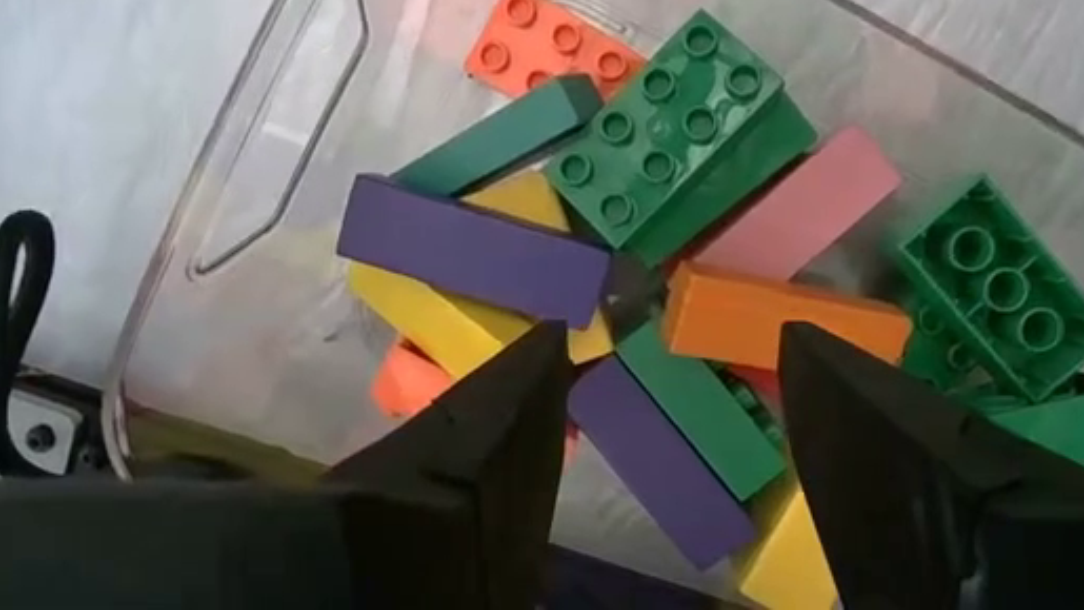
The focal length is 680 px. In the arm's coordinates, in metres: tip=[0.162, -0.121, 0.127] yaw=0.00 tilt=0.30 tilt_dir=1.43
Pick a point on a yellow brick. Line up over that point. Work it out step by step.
Yellow brick: at (462, 329)
Going straight down, the gripper lands at: (613, 286)
Gap right in the image ≈ -0.045 m
Gap up in the image ≈ -0.012 m
Image right, in the arm's axes = (cos(yaw), sin(yaw)) = (cos(0.00), sin(0.00)) = (1.000, 0.000)
Image up, in the arm's axes = (-sin(yaw), cos(yaw)) = (0.000, 1.000)
Move = gap right × image right + gap up × image up = -0.045 × (1.000, 0.000) + (-0.012) × (0.000, 1.000) = (-0.045, -0.012) m
Target = tip + move = (0.162, -0.121) + (-0.045, -0.012) = (0.117, -0.133) m
Distance to move = √((-0.045)² + (-0.012)²) = 0.047 m
Lined up before moving (within 0.02 m)? 0.047 ≥ 0.02, so no
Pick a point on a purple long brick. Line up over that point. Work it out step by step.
Purple long brick: at (512, 263)
Going straight down, the gripper lands at: (613, 286)
Gap right in the image ≈ -0.030 m
Gap up in the image ≈ 0.008 m
Image right, in the arm's axes = (cos(yaw), sin(yaw)) = (cos(0.00), sin(0.00)) = (1.000, 0.000)
Image up, in the arm's axes = (-sin(yaw), cos(yaw)) = (0.000, 1.000)
Move = gap right × image right + gap up × image up = -0.030 × (1.000, 0.000) + 0.008 × (0.000, 1.000) = (-0.030, 0.008) m
Target = tip + move = (0.162, -0.121) + (-0.030, 0.008) = (0.132, -0.113) m
Distance to move = √((-0.030)² + 0.008²) = 0.031 m
Lined up before moving (within 0.02 m)? 0.031 ≥ 0.02, so no
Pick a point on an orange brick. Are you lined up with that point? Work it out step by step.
Orange brick: at (727, 308)
Going straight down, the gripper lands at: (613, 286)
Gap right in the image ≈ 0.032 m
Gap up in the image ≈ -0.006 m
Image right, in the arm's axes = (cos(yaw), sin(yaw)) = (cos(0.00), sin(0.00)) = (1.000, 0.000)
Image up, in the arm's axes = (-sin(yaw), cos(yaw)) = (0.000, 1.000)
Move = gap right × image right + gap up × image up = 0.032 × (1.000, 0.000) + (-0.006) × (0.000, 1.000) = (0.032, -0.006) m
Target = tip + move = (0.162, -0.121) + (0.032, -0.006) = (0.194, -0.127) m
Distance to move = √(0.032² + (-0.006)²) = 0.033 m
Lined up (within 0.02 m)? 0.033 ≥ 0.02, so no
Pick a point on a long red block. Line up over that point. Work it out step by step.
Long red block: at (845, 179)
Going straight down, the gripper lands at: (613, 286)
Gap right in the image ≈ 0.071 m
Gap up in the image ≈ 0.031 m
Image right, in the arm's axes = (cos(yaw), sin(yaw)) = (cos(0.00), sin(0.00)) = (1.000, 0.000)
Image up, in the arm's axes = (-sin(yaw), cos(yaw)) = (0.000, 1.000)
Move = gap right × image right + gap up × image up = 0.071 × (1.000, 0.000) + 0.031 × (0.000, 1.000) = (0.071, 0.031) m
Target = tip + move = (0.162, -0.121) + (0.071, 0.031) = (0.233, -0.090) m
Distance to move = √(0.071² + 0.031²) = 0.077 m
Lined up before moving (within 0.02 m)? 0.077 ≥ 0.02, so no
